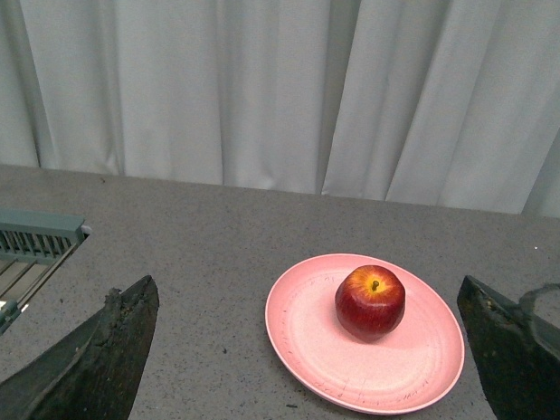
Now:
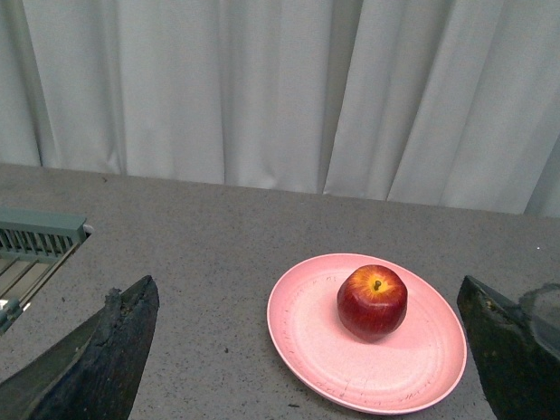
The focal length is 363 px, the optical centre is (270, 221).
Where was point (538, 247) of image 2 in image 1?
[536, 247]
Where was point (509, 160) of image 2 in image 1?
[507, 160]
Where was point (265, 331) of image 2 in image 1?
[263, 332]
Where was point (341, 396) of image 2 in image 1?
[339, 396]
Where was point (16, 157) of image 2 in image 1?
[14, 159]
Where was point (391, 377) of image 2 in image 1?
[389, 377]
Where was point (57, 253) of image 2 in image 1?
[55, 254]
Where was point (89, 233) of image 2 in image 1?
[87, 234]
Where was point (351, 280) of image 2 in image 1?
[349, 280]
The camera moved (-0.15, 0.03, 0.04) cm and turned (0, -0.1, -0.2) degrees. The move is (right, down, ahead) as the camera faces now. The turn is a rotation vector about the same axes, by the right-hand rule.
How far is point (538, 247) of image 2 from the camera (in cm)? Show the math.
Match in image 1: (536, 247)
Lens distortion: small
With the camera's turn undone = (536, 247) rotated by (0, 0.1, 0.2) degrees = (537, 248)
Disparity in x = 537 − 538 = -1 px, too small to triangulate
Depth ≈ 61.6 cm
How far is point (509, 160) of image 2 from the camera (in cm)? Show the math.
Match in image 1: (507, 160)
Lens distortion: small
With the camera's turn undone = (507, 160) rotated by (0, 0.1, 0.2) degrees = (508, 161)
Disparity in x = 508 − 509 = -1 px, too small to triangulate
Depth ≈ 64.9 cm
